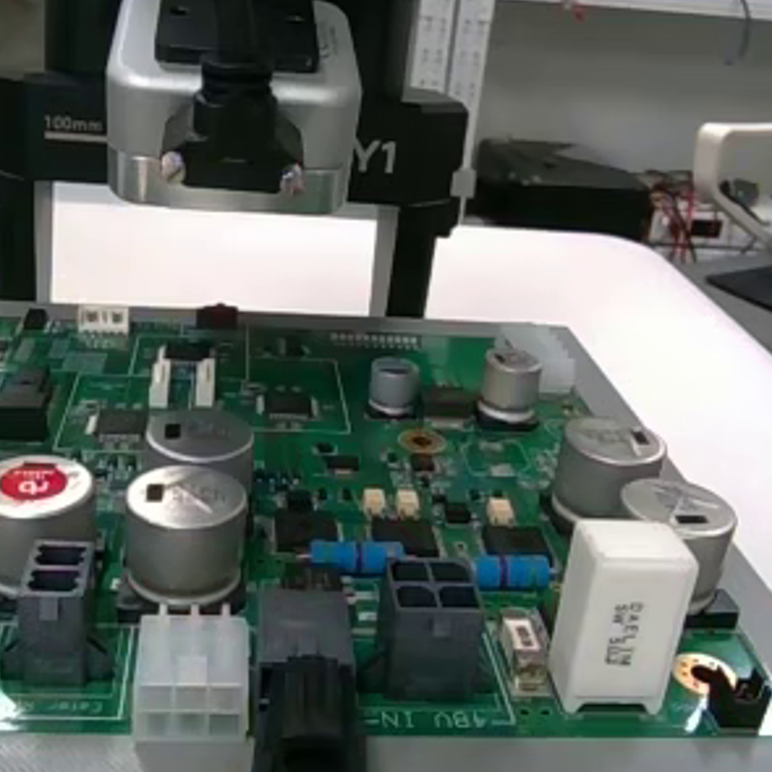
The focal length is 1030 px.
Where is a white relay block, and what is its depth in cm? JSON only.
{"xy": [624, 605], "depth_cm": 13.1}
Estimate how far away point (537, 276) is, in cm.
77.3
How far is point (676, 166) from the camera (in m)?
2.933
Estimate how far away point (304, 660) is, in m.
0.128
